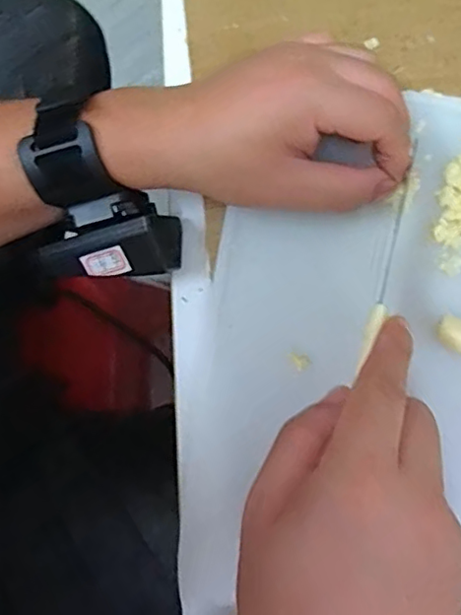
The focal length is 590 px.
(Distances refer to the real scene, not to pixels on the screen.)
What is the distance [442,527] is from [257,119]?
18.4 cm

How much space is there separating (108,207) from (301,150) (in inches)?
4.03

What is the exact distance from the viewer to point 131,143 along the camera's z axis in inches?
10.84

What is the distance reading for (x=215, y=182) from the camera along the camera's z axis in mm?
286

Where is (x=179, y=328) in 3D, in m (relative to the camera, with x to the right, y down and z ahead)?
(-0.026, 0.010, 0.321)

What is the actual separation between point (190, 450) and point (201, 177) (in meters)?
0.136

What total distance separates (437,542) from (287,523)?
0.053 m

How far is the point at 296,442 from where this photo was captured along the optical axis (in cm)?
24.3

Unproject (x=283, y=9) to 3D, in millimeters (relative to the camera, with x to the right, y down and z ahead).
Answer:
(31, -180, 335)

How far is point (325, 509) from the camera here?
0.216m

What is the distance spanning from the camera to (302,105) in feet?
0.849

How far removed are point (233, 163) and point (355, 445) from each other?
0.455 feet

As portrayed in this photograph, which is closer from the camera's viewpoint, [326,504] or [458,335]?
[326,504]

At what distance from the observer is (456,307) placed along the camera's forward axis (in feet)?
0.979

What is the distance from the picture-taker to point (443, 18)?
0.323 meters

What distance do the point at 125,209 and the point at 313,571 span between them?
0.185m

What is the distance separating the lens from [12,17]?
0.476 m

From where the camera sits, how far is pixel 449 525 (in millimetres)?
221

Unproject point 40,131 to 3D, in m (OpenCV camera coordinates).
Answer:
(-0.086, -0.082, 0.274)

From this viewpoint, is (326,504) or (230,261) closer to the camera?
(326,504)
